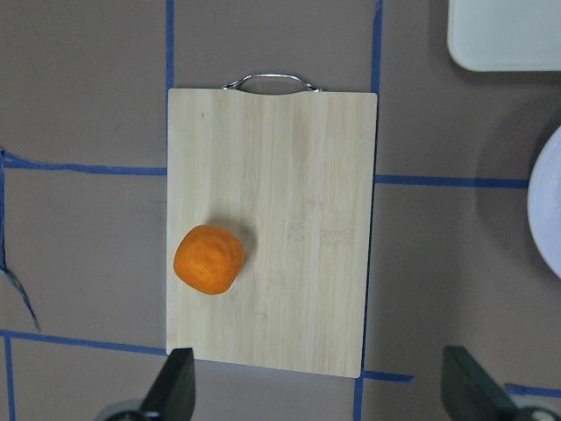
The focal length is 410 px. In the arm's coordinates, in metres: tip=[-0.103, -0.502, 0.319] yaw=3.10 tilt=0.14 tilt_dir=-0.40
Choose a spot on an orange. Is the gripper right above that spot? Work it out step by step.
Orange: pixel (209, 254)
Going straight down, the gripper lands at: (332, 243)
Error right in the picture ~ -0.126 m
Error up in the picture ~ -0.001 m
Picture right, in the arm's axes = (cos(yaw), sin(yaw)) = (cos(3.10), sin(3.10)) = (-0.999, 0.042)
Picture up, in the arm's axes = (-sin(yaw), cos(yaw)) = (-0.042, -0.999)
Move = error right * picture right + error up * picture up = -0.126 * (-0.999, 0.042) + (-0.001) * (-0.042, -0.999) = (0.126, -0.004) m
Target = tip + move = (-0.103, -0.502) + (0.126, -0.004) = (0.023, -0.506) m
Length of the move = sqrt(0.126**2 + (-0.004)**2) = 0.126 m
Lined up (within 0.02 m)? 0.126 >= 0.02, so no
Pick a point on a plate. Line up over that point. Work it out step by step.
Plate: pixel (544, 189)
Going straight down, the gripper lands at: (332, 243)
Error right in the picture ~ 0.215 m
Error up in the picture ~ 0.059 m
Picture right, in the arm's axes = (cos(yaw), sin(yaw)) = (cos(3.10), sin(3.10)) = (-0.999, 0.042)
Picture up, in the arm's axes = (-sin(yaw), cos(yaw)) = (-0.042, -0.999)
Move = error right * picture right + error up * picture up = 0.215 * (-0.999, 0.042) + 0.059 * (-0.042, -0.999) = (-0.217, -0.050) m
Target = tip + move = (-0.103, -0.502) + (-0.217, -0.050) = (-0.320, -0.552) m
Length of the move = sqrt((-0.217)**2 + (-0.050)**2) = 0.223 m
Lined up before the move (within 0.02 m)? 0.223 >= 0.02, so no
